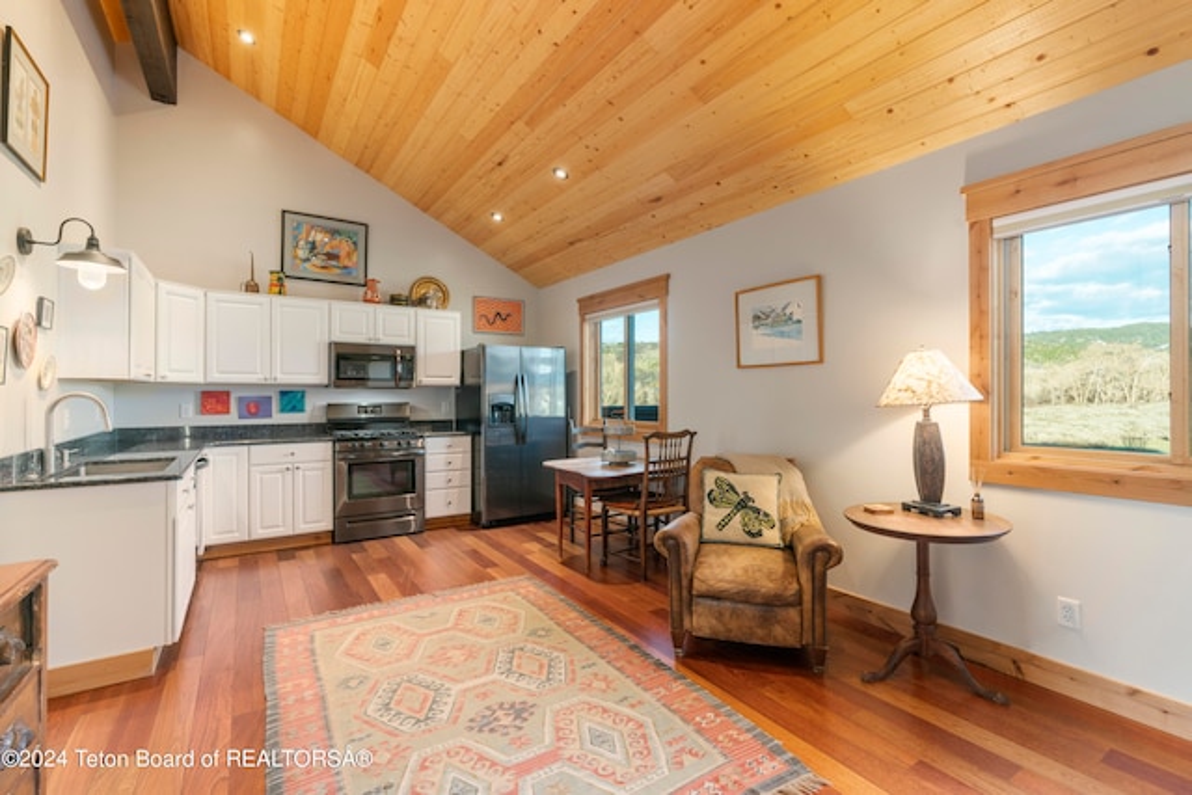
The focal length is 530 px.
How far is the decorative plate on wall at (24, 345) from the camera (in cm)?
240.2
